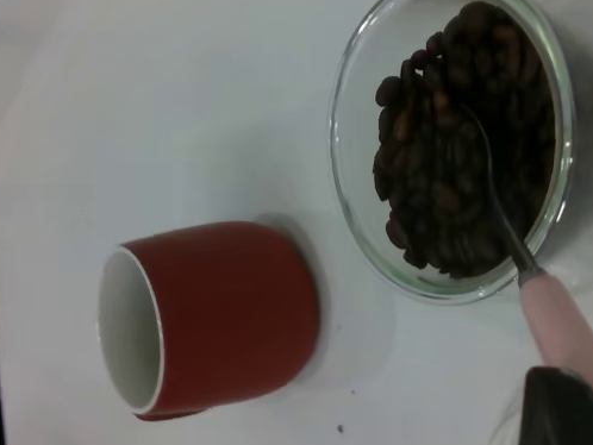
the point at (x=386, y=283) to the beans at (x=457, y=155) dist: 0.129 m.
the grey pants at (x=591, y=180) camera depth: No grey pants in view.
